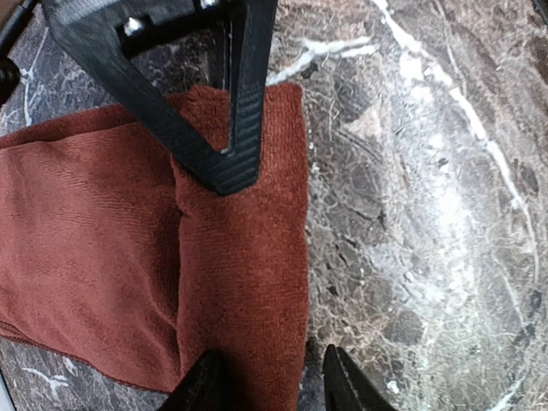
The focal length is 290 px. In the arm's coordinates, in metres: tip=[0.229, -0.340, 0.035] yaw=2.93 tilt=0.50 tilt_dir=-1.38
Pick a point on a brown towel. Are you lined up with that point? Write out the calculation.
Brown towel: at (134, 271)
Spot straight below the gripper: (273, 362)
Offset right in the picture ≈ -0.062 m
Offset up in the picture ≈ 0.029 m
Picture right, in the arm's axes = (cos(yaw), sin(yaw)) = (cos(2.93), sin(2.93)) = (-0.978, 0.210)
Picture up, in the arm's axes = (-sin(yaw), cos(yaw)) = (-0.210, -0.978)
Move = offset right × picture right + offset up × picture up = -0.062 × (-0.978, 0.210) + 0.029 × (-0.210, -0.978) = (0.055, -0.041) m
Goal = tip + move = (0.229, -0.340) + (0.055, -0.041) = (0.284, -0.381) m
Length of the move = √(0.055² + (-0.041)²) = 0.069 m
Lined up (within 0.02 m)? 0.069 ≥ 0.02, so no
